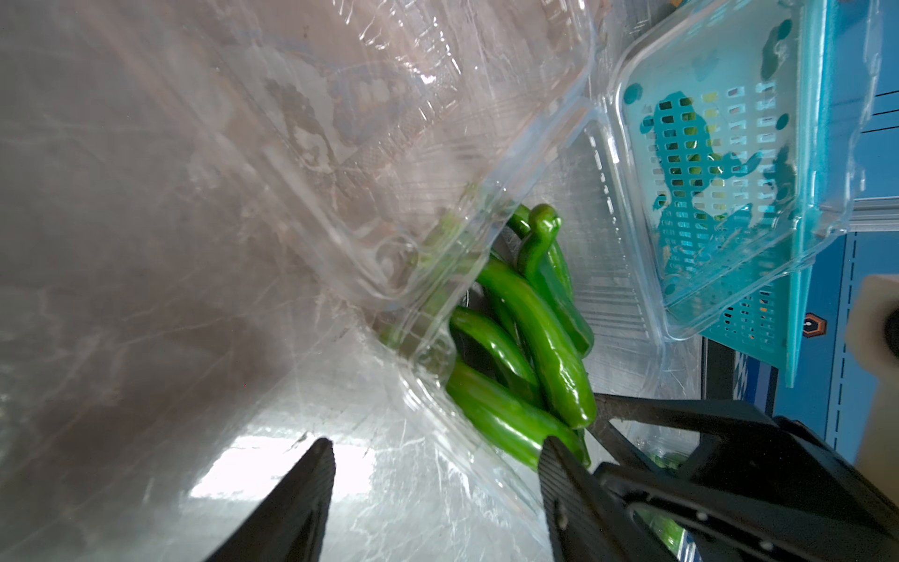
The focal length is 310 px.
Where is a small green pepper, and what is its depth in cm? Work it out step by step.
Pixel: (513, 424)
Opposite edges: (499, 447), (527, 404)
Apparent span = sqrt((527 - 499)**2 + (447 - 404)**2) = 51 px
Real span ~ 2.0 cm
Depth = focal length * real span / apparent span = 310 * 2.0 / 51 = 12.2 cm
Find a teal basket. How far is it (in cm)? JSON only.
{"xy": [738, 166], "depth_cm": 22.3}
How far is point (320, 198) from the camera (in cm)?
11.7
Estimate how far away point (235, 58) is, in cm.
9.7
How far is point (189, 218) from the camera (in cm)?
9.3
